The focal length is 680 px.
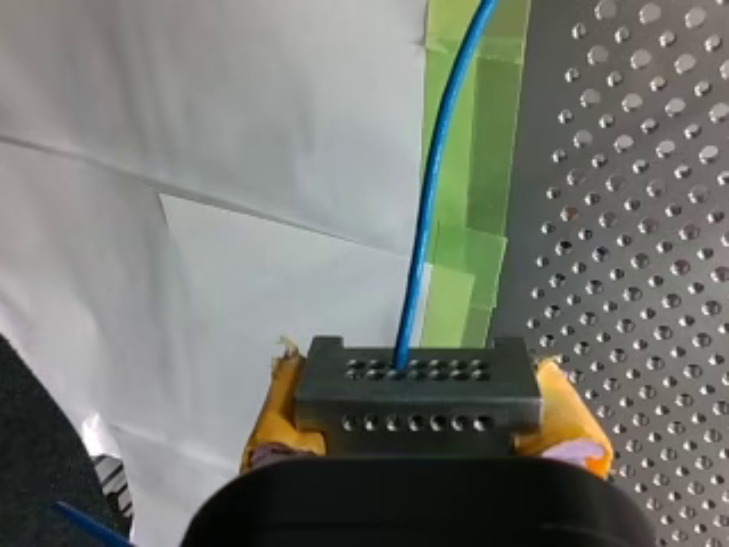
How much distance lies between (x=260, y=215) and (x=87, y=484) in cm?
35.7

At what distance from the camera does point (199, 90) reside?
42.0 cm

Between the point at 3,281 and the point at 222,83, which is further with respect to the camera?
the point at 3,281

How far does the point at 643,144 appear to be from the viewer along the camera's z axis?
0.333 meters

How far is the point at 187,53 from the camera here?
1.350 feet

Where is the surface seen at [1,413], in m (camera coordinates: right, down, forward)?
(-0.296, 0.115, 0.579)

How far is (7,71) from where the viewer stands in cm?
47.7

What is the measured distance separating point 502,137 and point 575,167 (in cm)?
4.1

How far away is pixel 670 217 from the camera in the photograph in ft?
1.122

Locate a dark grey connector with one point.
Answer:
(418, 386)

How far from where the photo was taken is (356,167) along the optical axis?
39.6cm

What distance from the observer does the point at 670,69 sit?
12.39 inches

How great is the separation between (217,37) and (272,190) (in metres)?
0.091

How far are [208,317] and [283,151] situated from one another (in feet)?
0.505

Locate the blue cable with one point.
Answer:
(431,194)

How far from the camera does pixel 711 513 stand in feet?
1.327

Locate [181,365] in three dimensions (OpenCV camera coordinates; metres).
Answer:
(-0.143, 0.072, 0.545)

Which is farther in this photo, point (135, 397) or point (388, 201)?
point (135, 397)
